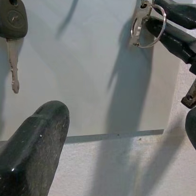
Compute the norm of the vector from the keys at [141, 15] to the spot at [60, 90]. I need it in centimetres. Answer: Best guess: 11.0 cm.
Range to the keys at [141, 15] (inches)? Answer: Maybe 7.4 in.
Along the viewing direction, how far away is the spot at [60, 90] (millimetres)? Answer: Roughly 197 mm.
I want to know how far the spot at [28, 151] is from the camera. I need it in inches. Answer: Roughly 2.5 in from the viewpoint.
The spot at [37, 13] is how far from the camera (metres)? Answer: I'd estimate 0.168 m.
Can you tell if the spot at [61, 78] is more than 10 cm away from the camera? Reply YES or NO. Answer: YES
